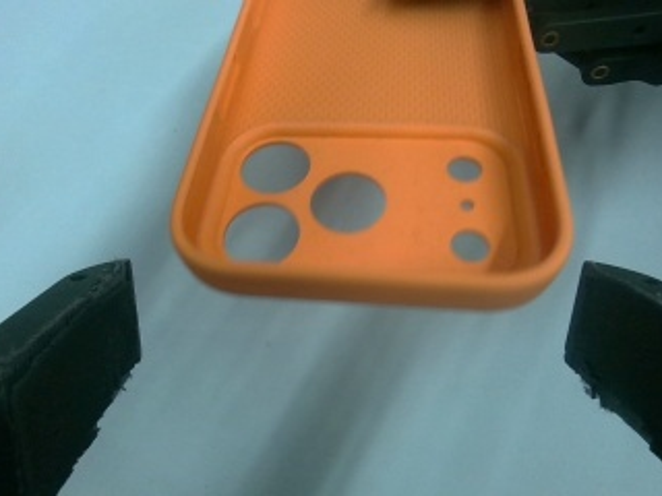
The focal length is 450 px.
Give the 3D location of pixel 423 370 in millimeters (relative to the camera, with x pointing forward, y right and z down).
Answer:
(171, 35, 47)

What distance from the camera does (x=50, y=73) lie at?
0.204m

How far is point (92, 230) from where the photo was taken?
0.582 feet

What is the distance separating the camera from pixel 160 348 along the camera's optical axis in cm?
16.4

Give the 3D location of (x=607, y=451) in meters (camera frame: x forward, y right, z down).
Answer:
(0.169, 0.102, 0.075)

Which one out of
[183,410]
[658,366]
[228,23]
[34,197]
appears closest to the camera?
[658,366]

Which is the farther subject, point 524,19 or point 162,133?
point 162,133

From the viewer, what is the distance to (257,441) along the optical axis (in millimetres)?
156

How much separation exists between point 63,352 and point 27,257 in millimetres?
134

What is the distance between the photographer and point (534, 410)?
0.171m

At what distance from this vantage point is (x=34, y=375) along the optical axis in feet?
0.192

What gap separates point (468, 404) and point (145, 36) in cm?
22.1

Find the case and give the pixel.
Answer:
(371, 133)

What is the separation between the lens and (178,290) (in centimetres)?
17.2

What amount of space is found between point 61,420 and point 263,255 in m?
0.119

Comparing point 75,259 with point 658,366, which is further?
point 75,259

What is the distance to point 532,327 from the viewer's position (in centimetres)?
18.3

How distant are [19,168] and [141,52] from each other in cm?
7.8
